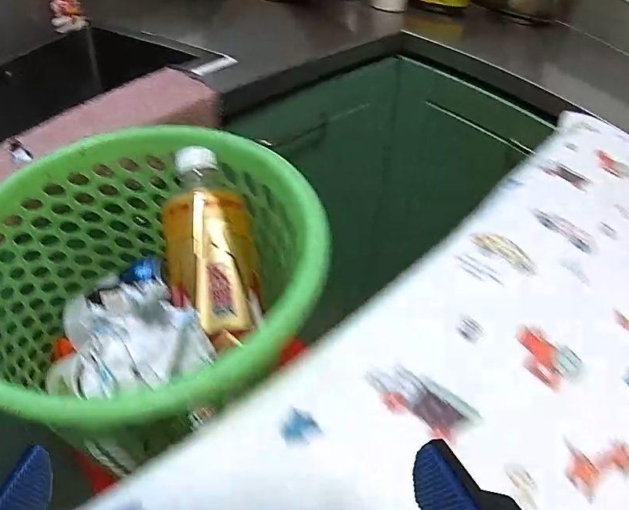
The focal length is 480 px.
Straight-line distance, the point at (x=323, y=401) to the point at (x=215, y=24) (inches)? ~25.7 inches
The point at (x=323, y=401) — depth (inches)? ~9.0 inches
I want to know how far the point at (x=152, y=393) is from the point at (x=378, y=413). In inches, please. ~4.3 inches
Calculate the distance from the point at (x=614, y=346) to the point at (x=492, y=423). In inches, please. ~4.5 inches
